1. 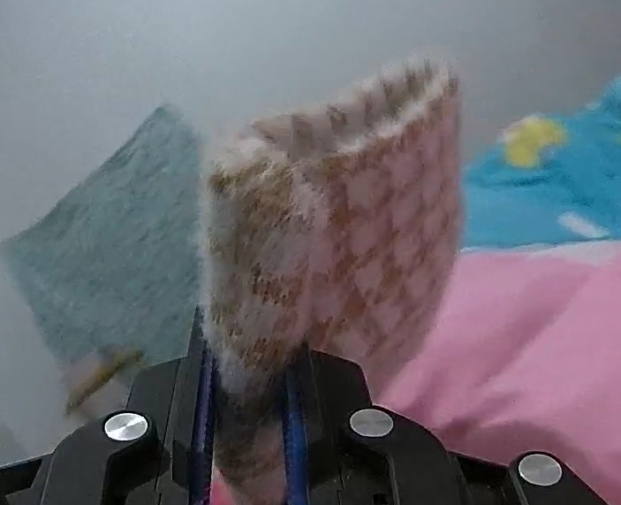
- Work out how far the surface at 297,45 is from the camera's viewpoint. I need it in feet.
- 6.4 feet
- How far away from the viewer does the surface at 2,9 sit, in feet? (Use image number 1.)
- 6.4 feet
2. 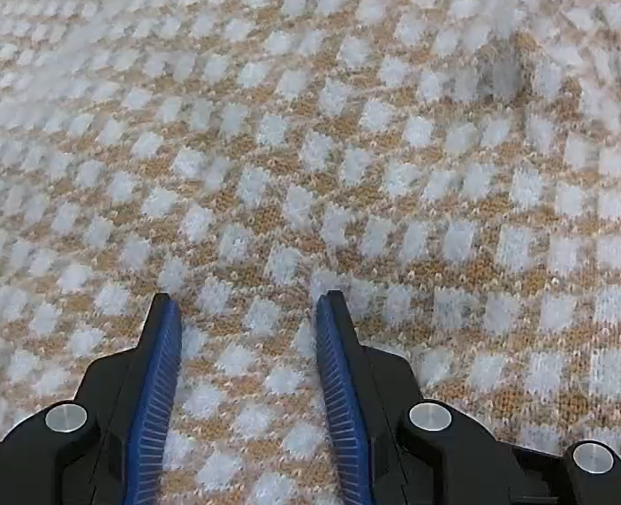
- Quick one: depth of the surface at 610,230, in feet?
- 0.3 feet
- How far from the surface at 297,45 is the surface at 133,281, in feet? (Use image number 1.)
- 4.0 feet
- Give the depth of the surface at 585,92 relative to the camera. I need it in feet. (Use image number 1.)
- 6.3 feet
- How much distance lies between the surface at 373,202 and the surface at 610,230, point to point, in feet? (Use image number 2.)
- 0.2 feet
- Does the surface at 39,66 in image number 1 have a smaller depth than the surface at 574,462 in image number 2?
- no
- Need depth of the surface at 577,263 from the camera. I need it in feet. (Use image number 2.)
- 0.3 feet
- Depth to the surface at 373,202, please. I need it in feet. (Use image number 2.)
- 0.4 feet
